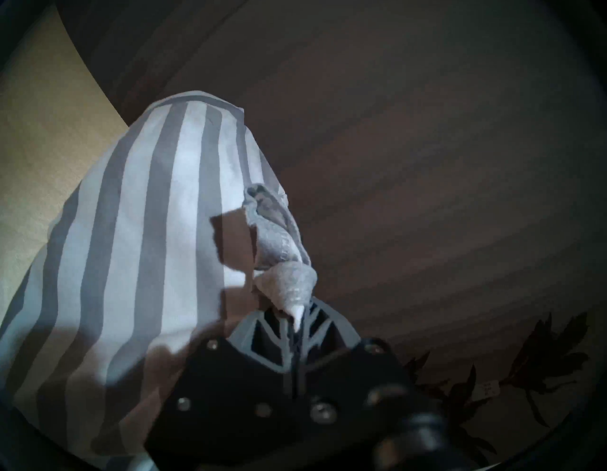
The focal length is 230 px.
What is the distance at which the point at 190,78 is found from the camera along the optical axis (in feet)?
2.179

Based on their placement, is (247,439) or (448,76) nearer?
(247,439)

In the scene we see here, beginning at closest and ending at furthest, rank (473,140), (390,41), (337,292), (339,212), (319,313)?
(319,313) → (390,41) → (473,140) → (339,212) → (337,292)

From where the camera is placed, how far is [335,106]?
63.3 centimetres

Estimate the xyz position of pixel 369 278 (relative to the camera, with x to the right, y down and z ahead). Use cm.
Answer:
(28.6, 18.0, 93.0)

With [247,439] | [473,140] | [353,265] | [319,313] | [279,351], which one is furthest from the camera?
[353,265]

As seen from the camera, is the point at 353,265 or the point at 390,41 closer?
the point at 390,41

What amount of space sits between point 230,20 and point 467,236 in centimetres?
100.3

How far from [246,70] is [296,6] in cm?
22.7

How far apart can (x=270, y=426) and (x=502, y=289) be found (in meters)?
1.137

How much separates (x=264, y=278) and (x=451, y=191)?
0.758 metres

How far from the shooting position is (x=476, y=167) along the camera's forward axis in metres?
0.618

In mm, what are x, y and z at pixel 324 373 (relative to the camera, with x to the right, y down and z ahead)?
(7, 41, 65)

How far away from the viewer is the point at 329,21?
517 mm

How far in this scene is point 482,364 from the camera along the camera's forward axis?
3.019ft

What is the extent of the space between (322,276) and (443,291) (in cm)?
50.1

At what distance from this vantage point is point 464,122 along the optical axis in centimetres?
56.6

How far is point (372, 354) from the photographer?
0.232 ft

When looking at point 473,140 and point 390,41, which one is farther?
point 473,140

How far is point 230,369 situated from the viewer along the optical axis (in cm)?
6.6

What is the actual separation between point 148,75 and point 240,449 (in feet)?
3.290

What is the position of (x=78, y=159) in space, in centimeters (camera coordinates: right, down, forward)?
(-19.2, -6.5, 16.5)

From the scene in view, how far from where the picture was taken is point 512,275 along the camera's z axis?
0.767 m
